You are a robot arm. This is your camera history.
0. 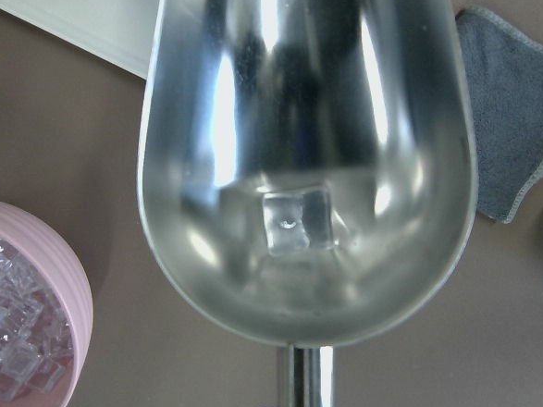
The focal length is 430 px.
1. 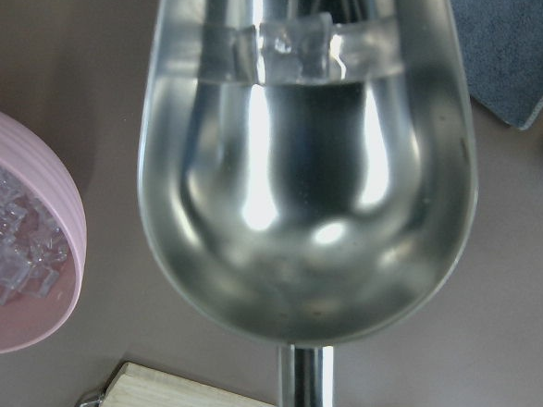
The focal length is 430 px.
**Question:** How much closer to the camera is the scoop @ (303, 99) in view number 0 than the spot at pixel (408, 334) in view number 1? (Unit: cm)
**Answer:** 31.2 cm

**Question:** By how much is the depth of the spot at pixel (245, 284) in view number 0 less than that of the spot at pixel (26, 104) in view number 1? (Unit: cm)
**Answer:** 16.6 cm

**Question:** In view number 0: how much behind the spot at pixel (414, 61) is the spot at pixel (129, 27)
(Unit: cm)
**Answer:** 16.1 cm

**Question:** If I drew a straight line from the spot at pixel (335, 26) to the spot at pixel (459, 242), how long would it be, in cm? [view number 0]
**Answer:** 9.1 cm

